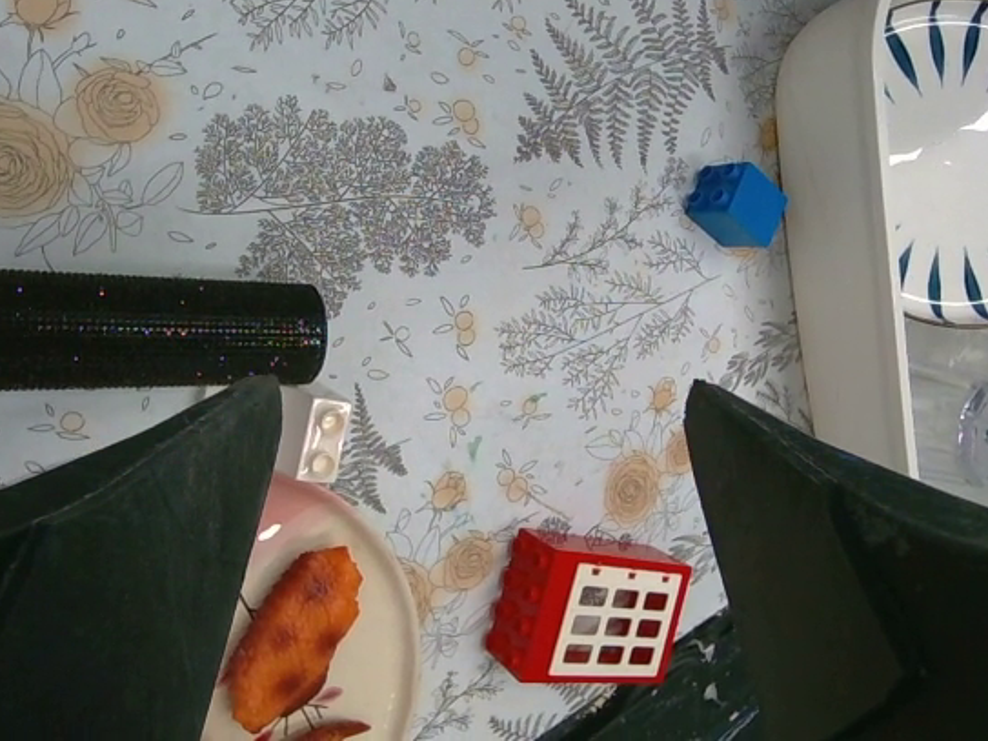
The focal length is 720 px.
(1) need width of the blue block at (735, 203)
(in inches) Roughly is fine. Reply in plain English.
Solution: Measured across, the blue block at (735, 203) comes to 2 inches.
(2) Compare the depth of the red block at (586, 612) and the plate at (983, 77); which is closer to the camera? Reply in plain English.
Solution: Between the red block at (586, 612) and the plate at (983, 77), the lens is nearest to the red block.
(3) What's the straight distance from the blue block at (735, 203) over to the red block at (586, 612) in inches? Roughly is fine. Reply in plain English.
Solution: The straight-line distance between the blue block at (735, 203) and the red block at (586, 612) is 9 inches.
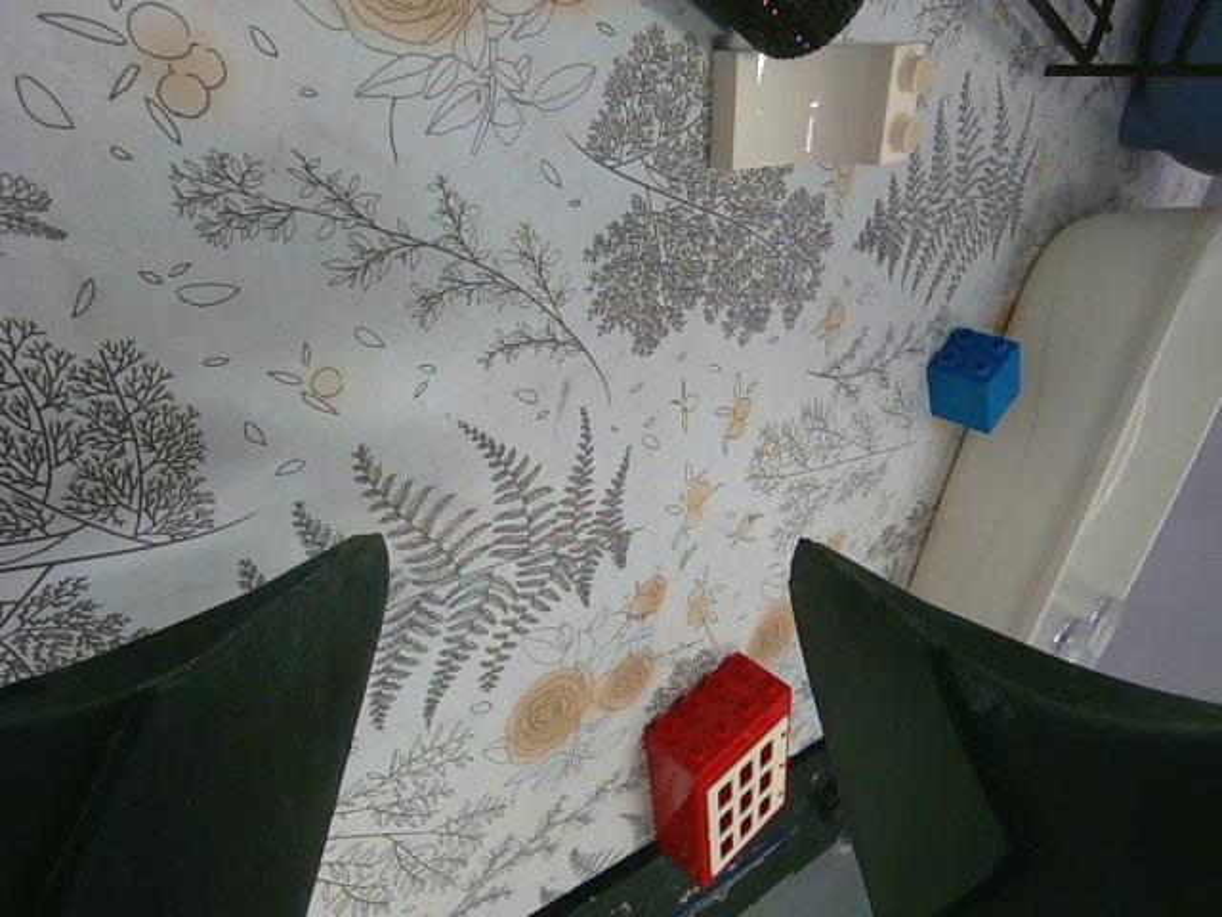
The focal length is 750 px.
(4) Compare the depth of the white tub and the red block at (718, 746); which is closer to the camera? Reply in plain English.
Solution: Between the white tub and the red block at (718, 746), the lens is nearest to the red block.
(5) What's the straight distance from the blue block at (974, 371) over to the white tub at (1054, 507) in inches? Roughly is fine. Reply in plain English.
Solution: The straight-line distance between the blue block at (974, 371) and the white tub at (1054, 507) is 4 inches.
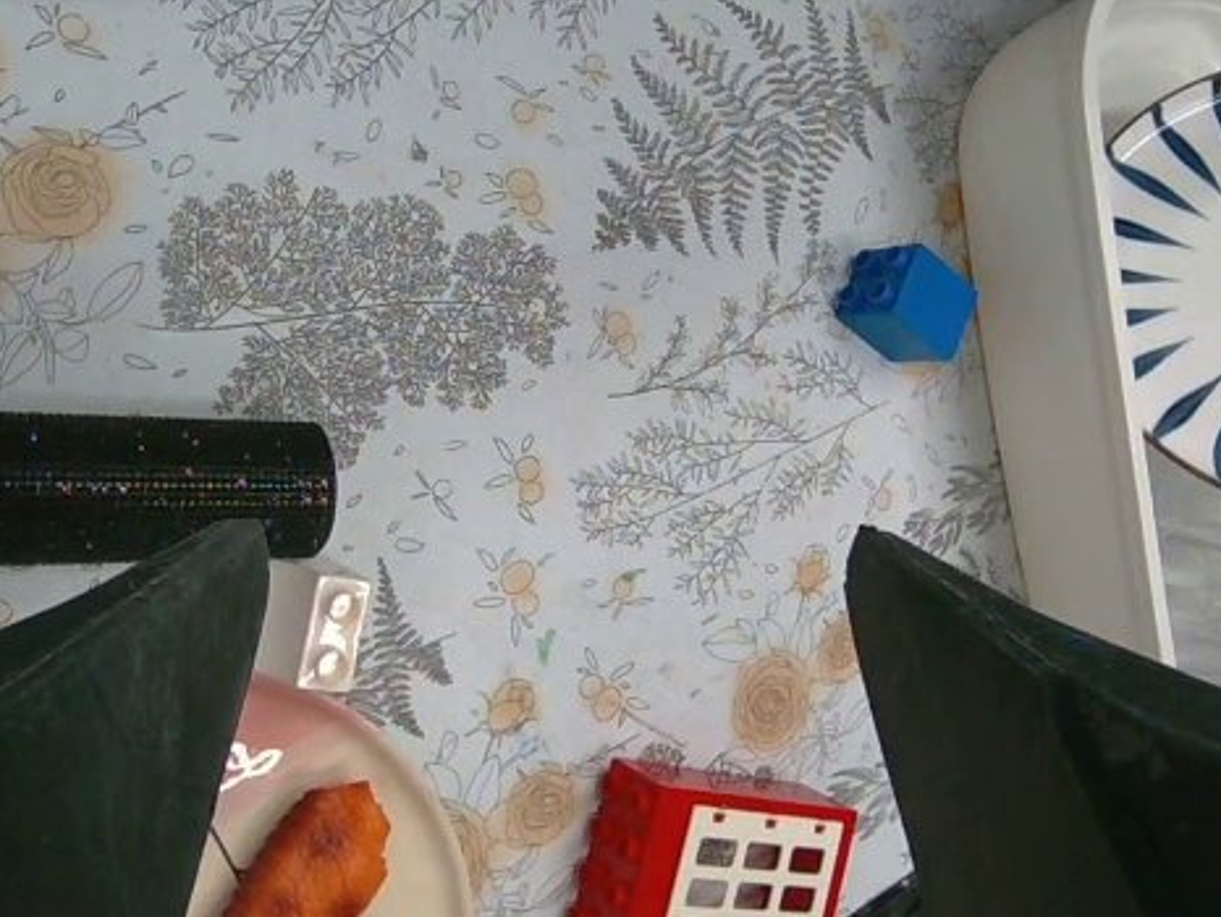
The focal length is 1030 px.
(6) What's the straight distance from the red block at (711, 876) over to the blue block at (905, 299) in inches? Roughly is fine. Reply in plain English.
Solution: The straight-line distance between the red block at (711, 876) and the blue block at (905, 299) is 9 inches.
